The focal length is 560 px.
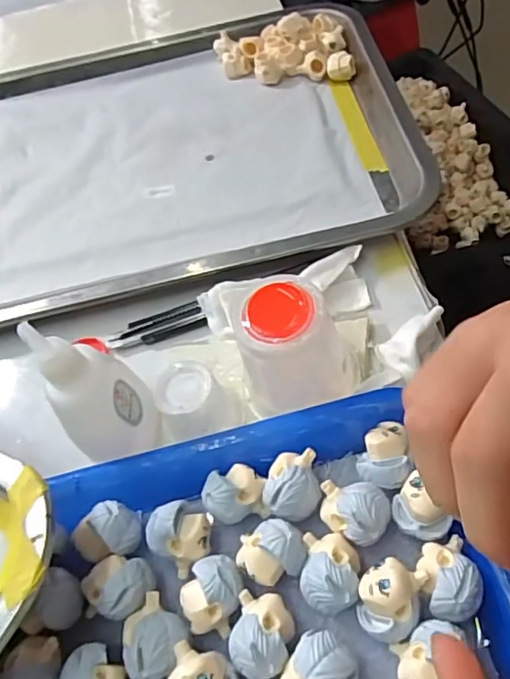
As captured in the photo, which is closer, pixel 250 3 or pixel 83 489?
pixel 83 489

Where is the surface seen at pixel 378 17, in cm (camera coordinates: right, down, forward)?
(22.4, -57.8, 97.7)

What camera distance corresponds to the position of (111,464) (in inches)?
10.26

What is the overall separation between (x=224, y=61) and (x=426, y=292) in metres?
0.265

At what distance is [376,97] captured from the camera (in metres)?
0.413

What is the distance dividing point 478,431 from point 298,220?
0.789 feet

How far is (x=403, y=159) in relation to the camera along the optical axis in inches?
14.55

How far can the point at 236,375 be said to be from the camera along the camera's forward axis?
0.981 ft

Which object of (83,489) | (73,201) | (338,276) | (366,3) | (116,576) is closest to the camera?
(116,576)

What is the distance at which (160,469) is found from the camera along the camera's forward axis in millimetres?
255

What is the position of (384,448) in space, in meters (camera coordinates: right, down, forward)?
(0.055, 0.046, 0.233)

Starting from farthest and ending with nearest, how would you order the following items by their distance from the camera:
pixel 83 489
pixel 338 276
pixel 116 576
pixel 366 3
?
pixel 366 3, pixel 338 276, pixel 83 489, pixel 116 576

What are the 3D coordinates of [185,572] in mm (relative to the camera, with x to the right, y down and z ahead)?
(-27, 96, 242)

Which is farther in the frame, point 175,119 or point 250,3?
point 250,3

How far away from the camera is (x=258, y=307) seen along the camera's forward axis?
0.237m

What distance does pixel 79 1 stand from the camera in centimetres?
56.6

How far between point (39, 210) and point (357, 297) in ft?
0.769

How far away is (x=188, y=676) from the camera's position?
204mm

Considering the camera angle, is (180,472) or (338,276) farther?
(338,276)

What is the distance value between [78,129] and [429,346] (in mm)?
321

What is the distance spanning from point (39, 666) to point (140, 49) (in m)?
0.435

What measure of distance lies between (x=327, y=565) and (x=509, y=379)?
0.363ft

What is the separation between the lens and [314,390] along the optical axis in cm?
26.3
